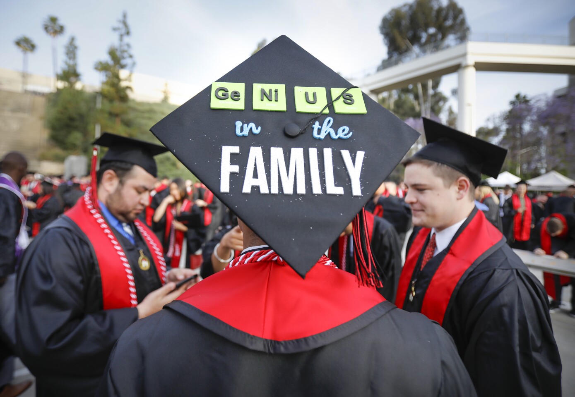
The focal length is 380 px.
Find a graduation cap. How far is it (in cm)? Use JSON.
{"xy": [288, 148], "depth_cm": 47.2}
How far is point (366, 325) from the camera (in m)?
0.42
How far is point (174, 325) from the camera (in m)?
0.44
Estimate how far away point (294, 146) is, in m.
0.47
